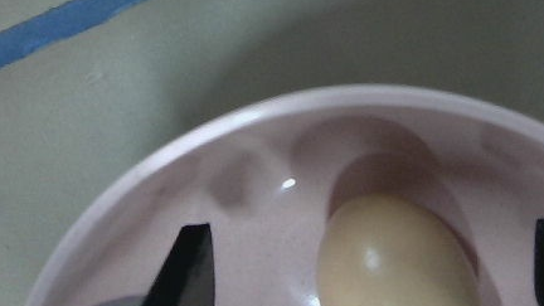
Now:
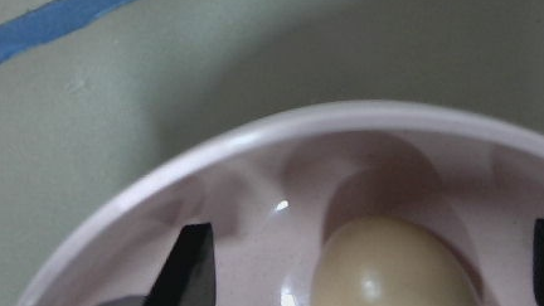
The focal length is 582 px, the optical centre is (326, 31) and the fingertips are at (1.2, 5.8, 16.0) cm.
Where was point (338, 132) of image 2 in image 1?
[343, 108]
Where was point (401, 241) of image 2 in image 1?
[401, 217]
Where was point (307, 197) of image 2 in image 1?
[313, 175]
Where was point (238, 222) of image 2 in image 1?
[246, 198]
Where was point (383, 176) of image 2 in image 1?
[384, 157]
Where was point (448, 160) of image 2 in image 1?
[444, 146]
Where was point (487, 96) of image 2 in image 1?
[478, 86]
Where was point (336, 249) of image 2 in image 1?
[340, 226]
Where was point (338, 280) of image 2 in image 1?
[341, 258]
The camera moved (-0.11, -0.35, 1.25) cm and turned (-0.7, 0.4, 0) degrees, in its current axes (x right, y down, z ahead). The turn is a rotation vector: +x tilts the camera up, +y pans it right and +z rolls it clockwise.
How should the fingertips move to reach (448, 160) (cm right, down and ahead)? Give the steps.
Same point in image 1: (444, 146)
Lens distortion: small
Corrected for the turn = (444, 146) rotated by (0.7, -0.4, 0) degrees = (440, 138)
Parallax in y = 138 - 160 = -22 px
Pixels from centre = 138 - 31 = 107 px
Depth = (focal length * move down - pixels from centre * move ahead) / parallax = (582 * (-0.35) - 107 * 1.25) / (-22) = (-203.7 - 133.75) / (-22) = -337.45 / (-22) = 15.3 cm
Right of the camera = (x - centre x) * depth / focal length = (448 - 326) * 15.3 / 582 = 3.2 cm
Down from the camera = (y - centre y) * depth / focal length = (160 - 31) * 15.3 / 582 = 3.4 cm
Offset = (right, down, depth) - fingertips = (3.2, 3.4, 15.3) - (1.2, 5.8, 16.0) = (2.0, -2.4, -0.7) cm
If I closed now, would that point be between the fingertips? no
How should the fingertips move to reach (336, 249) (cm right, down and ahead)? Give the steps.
Same point in image 1: (340, 226)
Lens distortion: small
Corrected for the turn = (340, 226) rotated by (0.7, -0.4, 0) degrees = (336, 218)
Parallax in y = 218 - 249 = -31 px
Pixels from centre = 218 - 31 = 187 px
Depth = (focal length * move down - pixels from centre * move ahead) / parallax = (582 * (-0.35) - 187 * 1.25) / (-31) = (-203.7 - 233.75) / (-31) = -437.45 / (-31) = 14.1 cm
Right of the camera = (x - centre x) * depth / focal length = (336 - 326) * 14.1 / 582 = 0.2 cm
Down from the camera = (y - centre y) * depth / focal length = (249 - 31) * 14.1 / 582 = 5.3 cm
Offset = (right, down, depth) - fingertips = (0.2, 5.3, 14.1) - (1.2, 5.8, 16.0) = (-1.0, -0.5, -1.9) cm
If I closed now, would that point be between the fingertips? yes
